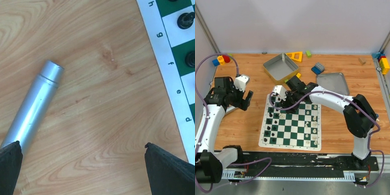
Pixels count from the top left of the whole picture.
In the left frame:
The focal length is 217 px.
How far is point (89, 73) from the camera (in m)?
0.277
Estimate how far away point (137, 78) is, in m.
0.272
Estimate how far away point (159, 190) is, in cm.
12.0
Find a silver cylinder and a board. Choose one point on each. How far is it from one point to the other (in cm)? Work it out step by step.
Silver cylinder: at (34, 107), depth: about 26.5 cm
Board: at (169, 75), depth: about 26.6 cm
Difference in the image plane: about 17.1 cm
Depth difference = 26.6 - 26.5 = 0.1 cm
Distance = sqrt(difference in the image plane^2 + depth difference^2) = sqrt(17.1^2 + 0.1^2) = 17.1 cm
